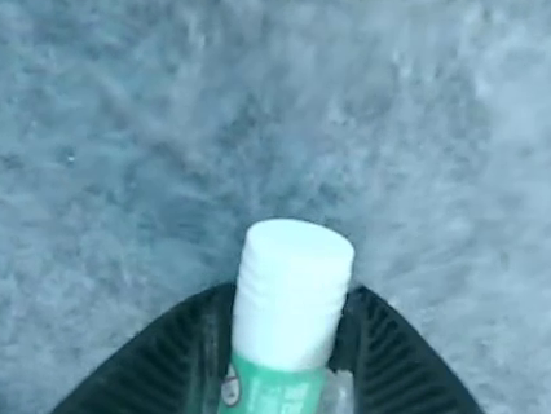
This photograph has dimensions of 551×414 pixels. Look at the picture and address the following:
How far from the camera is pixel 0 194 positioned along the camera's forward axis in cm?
13.5

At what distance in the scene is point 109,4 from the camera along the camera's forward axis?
11.8 centimetres

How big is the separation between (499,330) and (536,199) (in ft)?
0.108

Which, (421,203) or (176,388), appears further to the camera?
(421,203)

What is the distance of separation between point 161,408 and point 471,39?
0.289 feet

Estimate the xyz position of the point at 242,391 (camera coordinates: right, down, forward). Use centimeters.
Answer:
(-0.6, 3.6, 11.6)

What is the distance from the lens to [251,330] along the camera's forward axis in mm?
113

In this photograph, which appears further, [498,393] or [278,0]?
[498,393]

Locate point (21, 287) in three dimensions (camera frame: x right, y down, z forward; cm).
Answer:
(-6.0, 1.9, 14.3)

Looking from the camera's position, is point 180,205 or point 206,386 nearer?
point 206,386

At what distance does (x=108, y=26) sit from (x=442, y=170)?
7.6 cm

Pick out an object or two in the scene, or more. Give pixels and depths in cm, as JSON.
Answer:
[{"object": "green glue stick", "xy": [281, 333], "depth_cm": 11.1}]

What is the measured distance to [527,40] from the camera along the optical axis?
0.368ft

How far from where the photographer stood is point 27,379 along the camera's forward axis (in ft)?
0.498

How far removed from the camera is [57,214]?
0.443ft

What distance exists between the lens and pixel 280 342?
111mm

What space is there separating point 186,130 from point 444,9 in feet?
0.190

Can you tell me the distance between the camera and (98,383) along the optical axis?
9.6 centimetres
